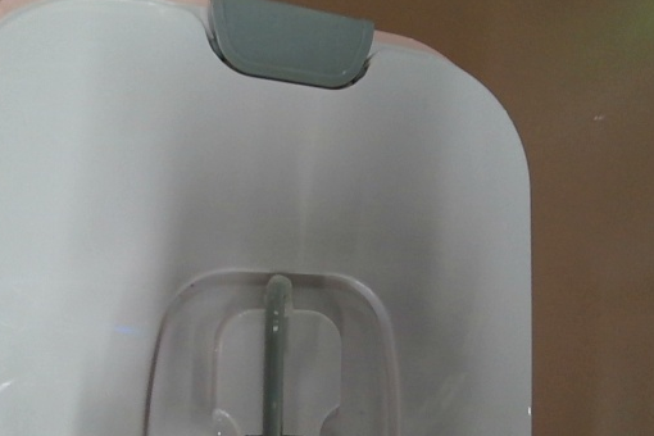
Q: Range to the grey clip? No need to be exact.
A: Depth: 18 cm.
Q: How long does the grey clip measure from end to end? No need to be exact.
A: About 6 cm.
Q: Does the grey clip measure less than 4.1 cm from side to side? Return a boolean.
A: true
